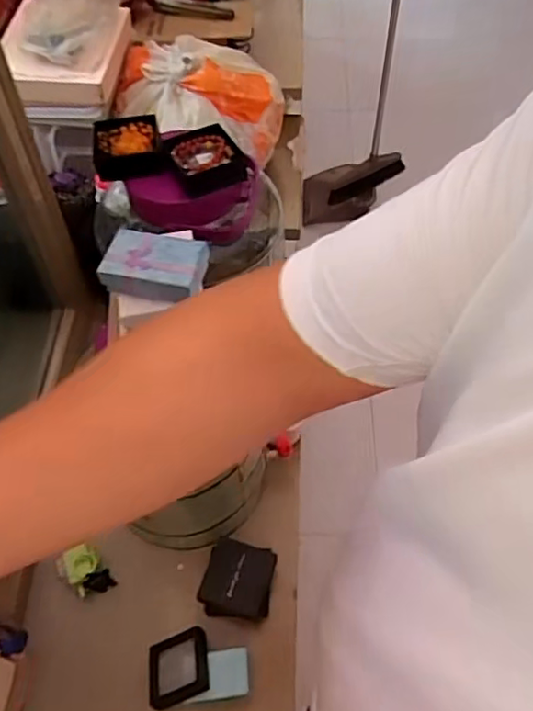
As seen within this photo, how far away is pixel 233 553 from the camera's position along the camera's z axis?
813 mm

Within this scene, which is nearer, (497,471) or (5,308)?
(497,471)

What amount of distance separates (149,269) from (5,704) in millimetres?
559

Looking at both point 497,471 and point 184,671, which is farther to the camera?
point 184,671

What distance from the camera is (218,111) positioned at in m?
1.010

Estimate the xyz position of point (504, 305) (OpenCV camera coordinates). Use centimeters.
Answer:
(9.7, -2.1, 24.4)

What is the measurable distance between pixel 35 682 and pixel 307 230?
1.561 m

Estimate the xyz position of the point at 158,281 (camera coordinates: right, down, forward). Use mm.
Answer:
(-88, -62, 507)

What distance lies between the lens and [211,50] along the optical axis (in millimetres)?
1032

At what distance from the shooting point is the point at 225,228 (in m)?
0.722

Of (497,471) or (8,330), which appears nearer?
(497,471)

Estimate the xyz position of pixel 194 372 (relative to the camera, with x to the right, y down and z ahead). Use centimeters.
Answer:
(-3.9, 0.9, 33.5)

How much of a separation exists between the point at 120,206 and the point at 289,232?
33.7cm

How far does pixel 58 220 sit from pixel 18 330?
0.237 m

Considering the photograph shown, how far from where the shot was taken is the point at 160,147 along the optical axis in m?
0.706

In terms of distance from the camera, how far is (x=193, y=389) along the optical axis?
1.103 ft

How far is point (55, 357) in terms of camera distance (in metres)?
1.025

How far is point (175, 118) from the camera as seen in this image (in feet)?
3.205

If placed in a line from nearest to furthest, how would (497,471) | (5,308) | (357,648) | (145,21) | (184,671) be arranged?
(497,471) < (357,648) < (184,671) < (5,308) < (145,21)

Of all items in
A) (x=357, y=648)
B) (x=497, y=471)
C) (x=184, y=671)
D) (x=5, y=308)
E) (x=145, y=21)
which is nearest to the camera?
(x=497, y=471)

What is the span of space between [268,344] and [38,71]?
78.5 cm

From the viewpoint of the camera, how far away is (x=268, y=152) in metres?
1.081

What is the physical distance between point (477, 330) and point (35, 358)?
0.940 m
